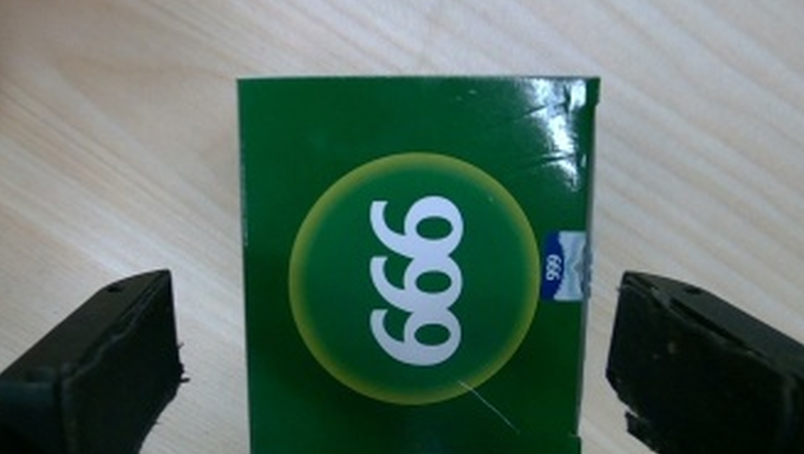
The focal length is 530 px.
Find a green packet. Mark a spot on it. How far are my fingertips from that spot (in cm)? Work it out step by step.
Where the fingertips would meet: at (386, 293), depth: about 11.2 cm
Green packet: at (415, 175), depth: about 11.0 cm
Ahead = object depth - fingertip depth = 11.0 - 11.2 = -0.2 cm
Right of the fingertips: about 0.6 cm
Down from the fingertips: about -2.4 cm
Distance = sqrt(ahead^2 + right^2 + down^2) = sqrt((-0.2)^2 + 0.6^2 + (-2.4)^2) = 2.5 cm
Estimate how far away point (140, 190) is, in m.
0.183
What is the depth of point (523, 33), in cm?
18.1
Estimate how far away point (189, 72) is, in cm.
17.9
